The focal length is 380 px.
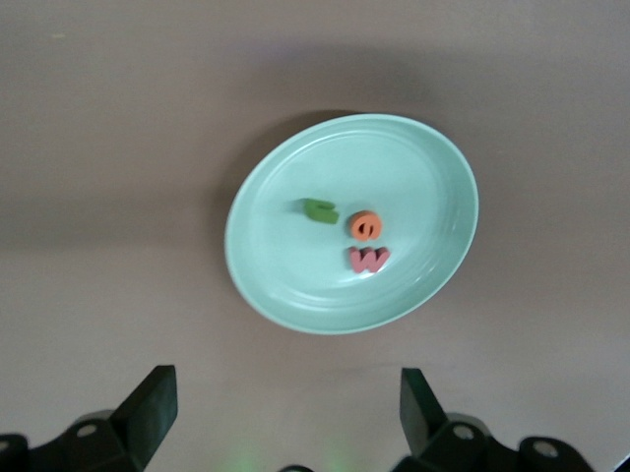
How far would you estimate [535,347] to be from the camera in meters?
0.468

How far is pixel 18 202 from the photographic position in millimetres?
256

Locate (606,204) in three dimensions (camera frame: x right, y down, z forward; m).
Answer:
(0.275, -0.032, 0.359)

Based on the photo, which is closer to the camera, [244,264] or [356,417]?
[244,264]

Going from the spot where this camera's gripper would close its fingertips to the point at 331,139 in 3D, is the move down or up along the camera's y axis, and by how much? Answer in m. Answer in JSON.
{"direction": "up", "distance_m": 0.128}

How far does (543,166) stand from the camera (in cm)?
32.2

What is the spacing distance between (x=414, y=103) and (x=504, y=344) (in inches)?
12.86

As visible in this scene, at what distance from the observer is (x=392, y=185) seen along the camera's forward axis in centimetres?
29.6

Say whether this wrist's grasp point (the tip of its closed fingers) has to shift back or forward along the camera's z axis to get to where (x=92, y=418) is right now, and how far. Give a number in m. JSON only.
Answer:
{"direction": "back", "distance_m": 0.055}

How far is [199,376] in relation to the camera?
1.265ft

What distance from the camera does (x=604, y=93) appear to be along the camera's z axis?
0.295 m

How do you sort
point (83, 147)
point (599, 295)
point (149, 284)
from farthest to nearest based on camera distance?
1. point (599, 295)
2. point (149, 284)
3. point (83, 147)

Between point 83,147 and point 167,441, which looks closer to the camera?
point 83,147

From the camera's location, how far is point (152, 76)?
230 millimetres

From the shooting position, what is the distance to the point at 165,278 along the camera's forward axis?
0.313 m

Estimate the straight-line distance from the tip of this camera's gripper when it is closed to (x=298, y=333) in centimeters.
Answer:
21.8

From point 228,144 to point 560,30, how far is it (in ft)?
0.797

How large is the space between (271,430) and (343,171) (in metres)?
0.346

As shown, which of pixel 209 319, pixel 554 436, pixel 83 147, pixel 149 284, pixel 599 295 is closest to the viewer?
pixel 83 147

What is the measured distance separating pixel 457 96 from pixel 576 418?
1.936 feet

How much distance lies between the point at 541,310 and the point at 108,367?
1.507 ft

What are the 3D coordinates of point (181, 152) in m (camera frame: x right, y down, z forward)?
(-0.093, -0.058, 0.259)

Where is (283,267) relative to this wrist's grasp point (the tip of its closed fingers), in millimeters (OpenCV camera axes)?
(-18, -34, 156)

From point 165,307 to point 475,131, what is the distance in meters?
0.293

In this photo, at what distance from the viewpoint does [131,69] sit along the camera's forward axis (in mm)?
226

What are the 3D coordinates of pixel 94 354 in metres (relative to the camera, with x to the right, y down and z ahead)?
(-0.204, 0.107, 0.344)
